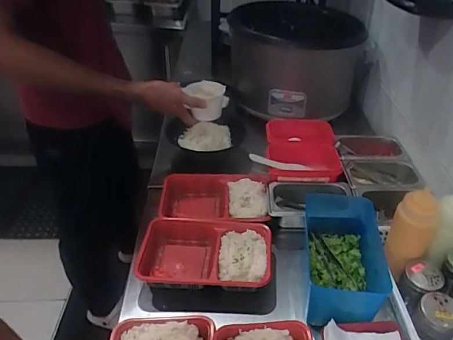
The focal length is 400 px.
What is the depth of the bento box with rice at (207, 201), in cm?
83.0
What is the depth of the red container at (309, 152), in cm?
90.6
